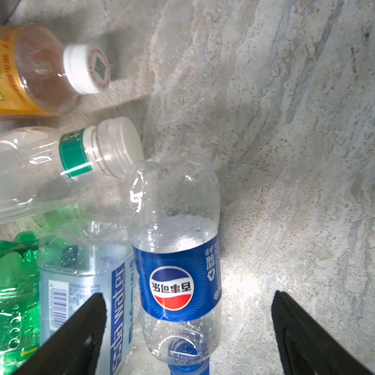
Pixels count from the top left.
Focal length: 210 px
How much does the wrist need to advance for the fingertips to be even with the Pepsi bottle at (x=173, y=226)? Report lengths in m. approximately 0.035m
